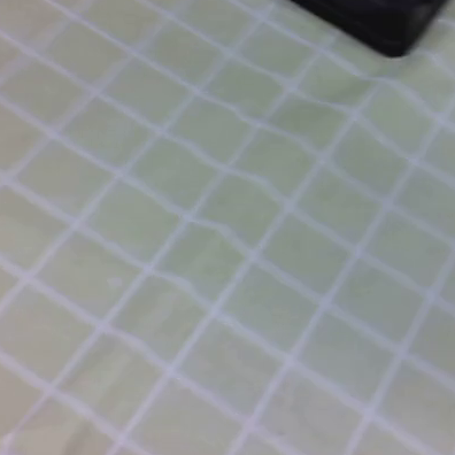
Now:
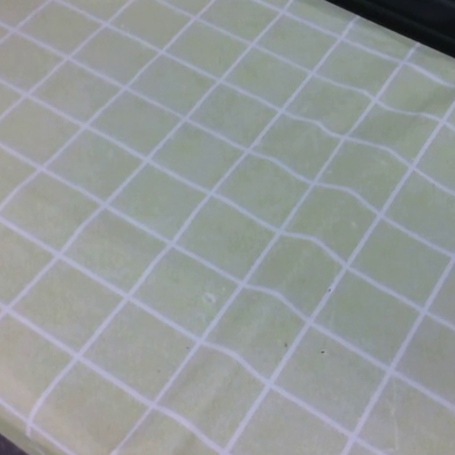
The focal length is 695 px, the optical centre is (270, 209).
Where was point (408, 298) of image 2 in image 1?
[310, 290]
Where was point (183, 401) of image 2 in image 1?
[81, 388]
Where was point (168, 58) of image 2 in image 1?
[80, 23]
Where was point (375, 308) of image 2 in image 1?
[277, 299]
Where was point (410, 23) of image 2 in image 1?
[331, 9]
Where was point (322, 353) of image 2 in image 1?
[223, 342]
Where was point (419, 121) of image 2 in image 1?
[333, 111]
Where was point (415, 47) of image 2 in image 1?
[333, 35]
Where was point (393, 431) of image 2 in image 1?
[286, 420]
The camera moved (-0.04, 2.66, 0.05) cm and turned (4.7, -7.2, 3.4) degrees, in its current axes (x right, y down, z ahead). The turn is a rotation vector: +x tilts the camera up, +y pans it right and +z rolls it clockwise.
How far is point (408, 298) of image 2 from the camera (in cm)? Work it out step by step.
Same point in image 1: (310, 290)
Lens distortion: small
Without the rotation = (310, 290) rotated by (-4.7, 7.2, -3.4) degrees = (406, 345)
Parallax in y = 345 - 298 = 47 px
Pixels from centre = 345 - 209 = 136 px
Depth = (focal length * move down - pixels from centre * move ahead) / parallax = (695 * 2.66 - 136 * 0.05) / 47 = (1848.7 - 6.8) / 47 = 1841.9 / 47 = 39.2 cm
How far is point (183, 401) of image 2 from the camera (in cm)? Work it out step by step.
Same point in image 1: (81, 388)
Lens distortion: small
Without the rotation = (81, 388) rotated by (-4.7, 7.2, -3.4) degrees = (181, 453)
Parallax in y = 453 - 401 = 52 px
Pixels from centre = 453 - 209 = 244 px
Depth = (focal length * move down - pixels from centre * move ahead) / parallax = (695 * 2.66 - 244 * 0.05) / 52 = (1848.7 - 12.2) / 52 = 1836.5 / 52 = 35.3 cm
